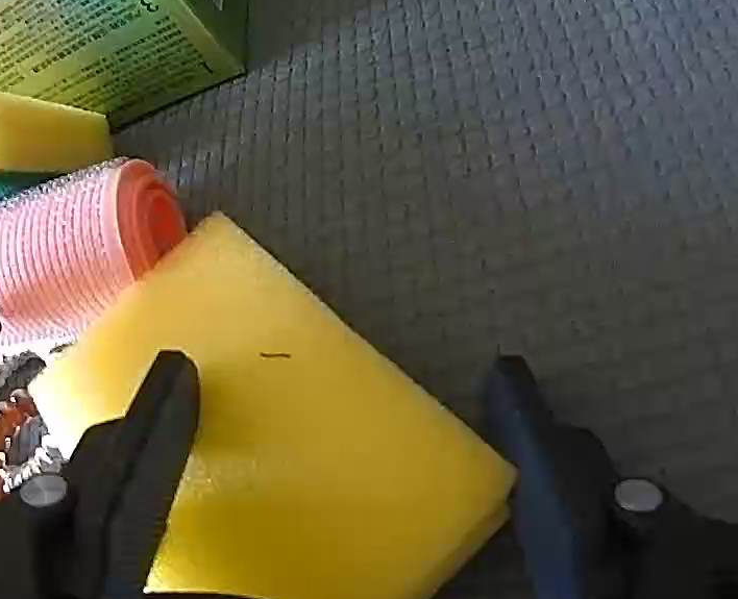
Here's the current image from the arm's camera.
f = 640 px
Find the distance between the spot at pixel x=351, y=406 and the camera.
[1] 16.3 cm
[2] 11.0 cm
2
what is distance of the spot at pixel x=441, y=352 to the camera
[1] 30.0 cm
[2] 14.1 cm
2
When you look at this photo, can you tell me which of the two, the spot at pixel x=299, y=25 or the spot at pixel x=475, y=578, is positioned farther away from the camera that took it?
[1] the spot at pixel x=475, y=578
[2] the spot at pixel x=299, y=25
2
